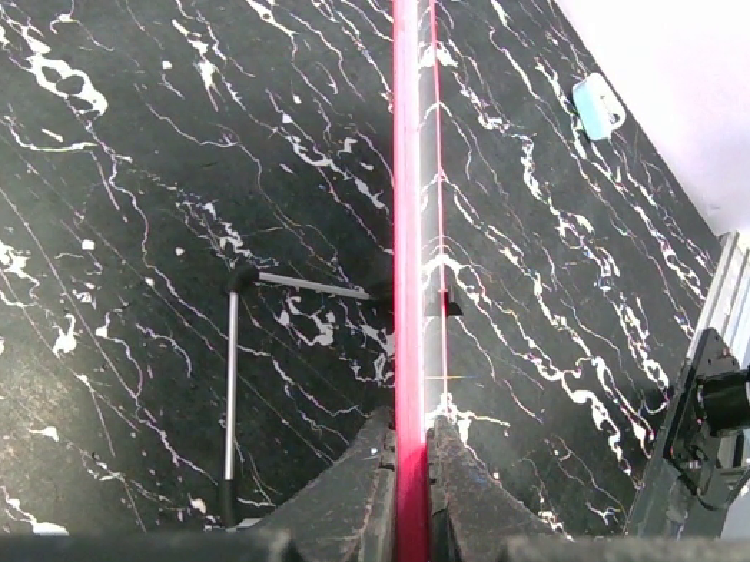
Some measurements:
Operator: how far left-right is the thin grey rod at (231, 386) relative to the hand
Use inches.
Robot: 4.3 inches to the left
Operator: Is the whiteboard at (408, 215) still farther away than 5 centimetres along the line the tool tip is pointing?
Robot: no
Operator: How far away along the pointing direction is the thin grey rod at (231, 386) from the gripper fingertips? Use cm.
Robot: about 13.1 centimetres
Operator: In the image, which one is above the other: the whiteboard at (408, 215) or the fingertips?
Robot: the whiteboard at (408, 215)
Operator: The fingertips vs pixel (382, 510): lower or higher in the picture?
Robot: higher
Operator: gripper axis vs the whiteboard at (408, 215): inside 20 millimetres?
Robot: no
